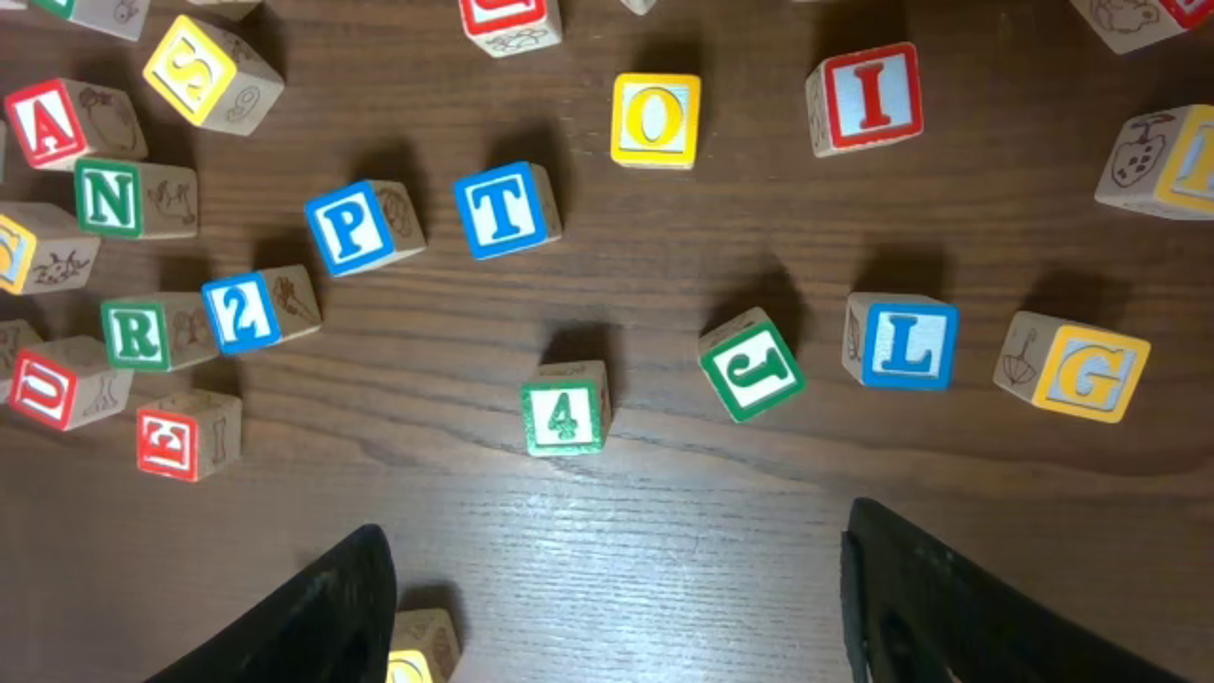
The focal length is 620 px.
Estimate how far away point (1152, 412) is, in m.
0.237
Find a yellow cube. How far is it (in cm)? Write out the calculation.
Location: (655, 112)
Opposite edges: (652, 168), (658, 75)
Apparent size = √((658 - 652)² + (168 - 75)²) = 93 px
True size ≈ 3.1 cm
Depth = focal length × true size / apparent size = 620 × 3.1 / 93 = 20.7 cm
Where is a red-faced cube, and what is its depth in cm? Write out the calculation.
Location: (862, 86)
Opposite edges: (856, 54), (873, 147)
Apparent size = √((873 - 856)² + (147 - 54)²) = 95 px
True size ≈ 3.1 cm
Depth = focal length × true size / apparent size = 620 × 3.1 / 95 = 20.2 cm
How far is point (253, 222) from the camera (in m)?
0.273
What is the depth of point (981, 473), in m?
0.251
